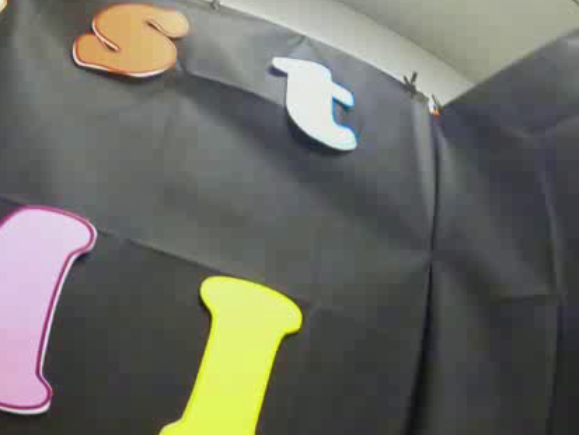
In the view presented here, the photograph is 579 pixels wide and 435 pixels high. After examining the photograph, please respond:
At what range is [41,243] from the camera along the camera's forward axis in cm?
55.7

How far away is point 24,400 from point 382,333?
2.009 ft

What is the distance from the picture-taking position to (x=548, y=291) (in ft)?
2.366

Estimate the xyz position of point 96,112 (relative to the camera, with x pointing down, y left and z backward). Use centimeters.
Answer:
(-21.2, 30.2, -69.6)

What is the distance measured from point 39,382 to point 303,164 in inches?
24.62

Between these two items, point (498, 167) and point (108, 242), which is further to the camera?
point (498, 167)

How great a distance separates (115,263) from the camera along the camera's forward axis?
0.601 metres

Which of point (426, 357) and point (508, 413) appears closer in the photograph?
point (508, 413)

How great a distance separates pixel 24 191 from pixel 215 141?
1.112ft

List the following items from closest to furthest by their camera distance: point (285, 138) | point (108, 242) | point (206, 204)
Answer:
point (108, 242), point (206, 204), point (285, 138)

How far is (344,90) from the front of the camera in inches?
41.54

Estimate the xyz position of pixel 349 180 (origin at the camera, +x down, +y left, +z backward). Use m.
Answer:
(-0.088, -0.124, -0.919)

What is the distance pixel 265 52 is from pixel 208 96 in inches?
9.93

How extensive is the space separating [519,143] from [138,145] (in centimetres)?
82.3

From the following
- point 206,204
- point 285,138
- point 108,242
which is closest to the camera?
point 108,242

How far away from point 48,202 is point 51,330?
211 millimetres

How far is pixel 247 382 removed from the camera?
0.624m

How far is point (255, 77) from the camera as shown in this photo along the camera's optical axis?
923mm

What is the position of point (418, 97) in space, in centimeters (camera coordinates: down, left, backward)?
(-40.8, -38.9, -124.9)

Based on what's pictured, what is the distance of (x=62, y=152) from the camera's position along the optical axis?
2.081ft

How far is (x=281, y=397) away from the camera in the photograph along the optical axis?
645 millimetres

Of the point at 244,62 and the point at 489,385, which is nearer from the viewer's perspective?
the point at 489,385

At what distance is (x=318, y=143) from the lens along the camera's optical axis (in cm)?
92.0
